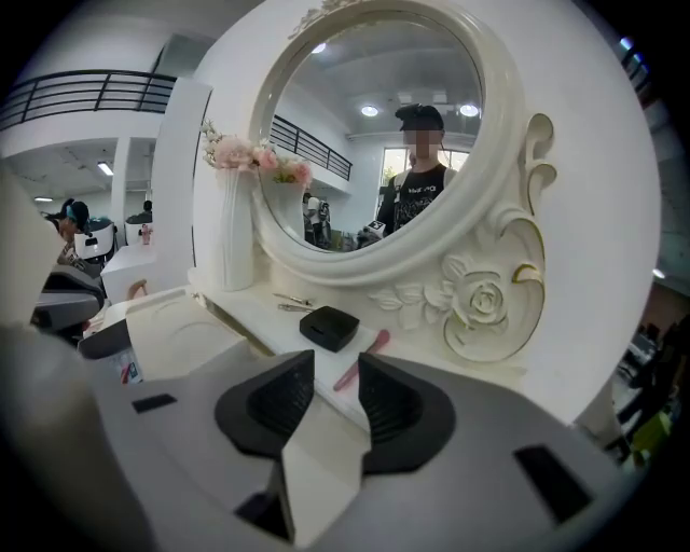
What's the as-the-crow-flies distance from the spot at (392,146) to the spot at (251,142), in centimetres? Around 448.0 centimetres.
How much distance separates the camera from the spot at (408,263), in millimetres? Approximately 183 millimetres.
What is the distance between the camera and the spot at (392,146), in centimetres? Its depth is about 326.2 centimetres.
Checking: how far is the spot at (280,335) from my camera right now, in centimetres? Maybe 21.0 centimetres.
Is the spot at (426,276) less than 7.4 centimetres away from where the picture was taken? no
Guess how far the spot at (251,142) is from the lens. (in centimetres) Its depth is about 23.8 centimetres.
